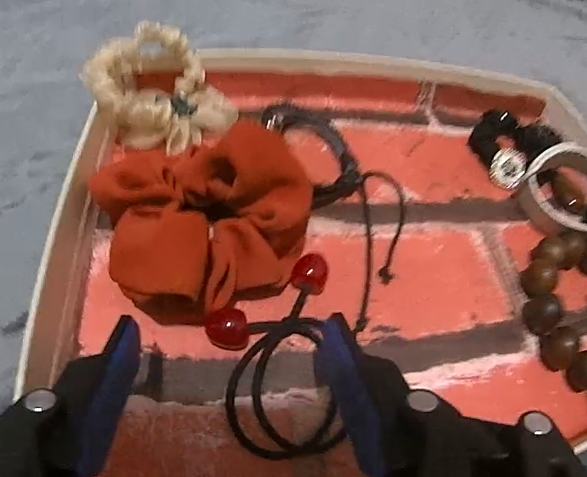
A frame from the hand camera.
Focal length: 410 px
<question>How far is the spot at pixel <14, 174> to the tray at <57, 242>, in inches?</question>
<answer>3.8 inches</answer>
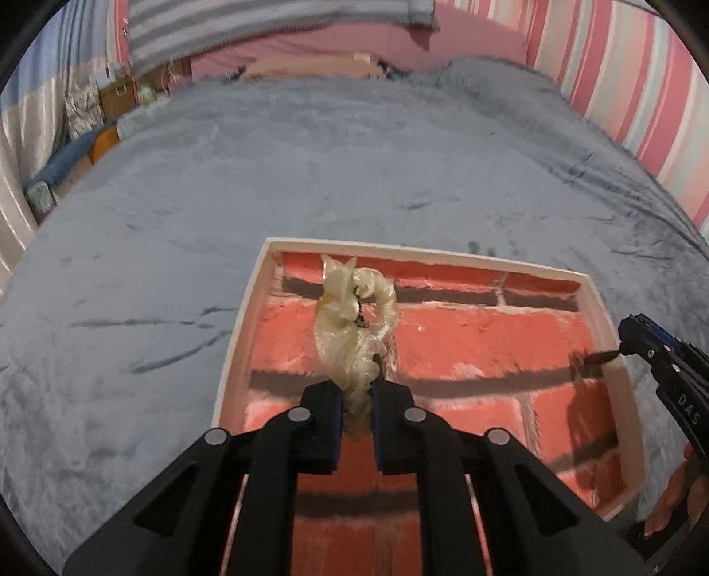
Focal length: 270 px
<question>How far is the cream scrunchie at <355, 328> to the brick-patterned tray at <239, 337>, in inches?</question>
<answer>3.0 inches</answer>
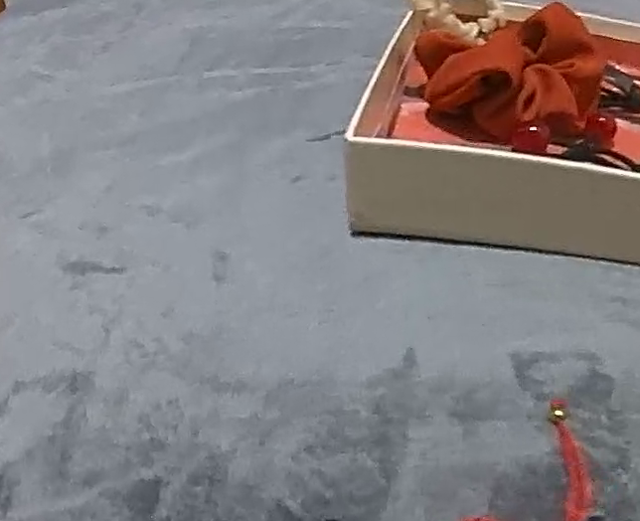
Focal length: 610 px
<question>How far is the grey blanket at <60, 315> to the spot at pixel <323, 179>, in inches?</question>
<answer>4.4 inches</answer>
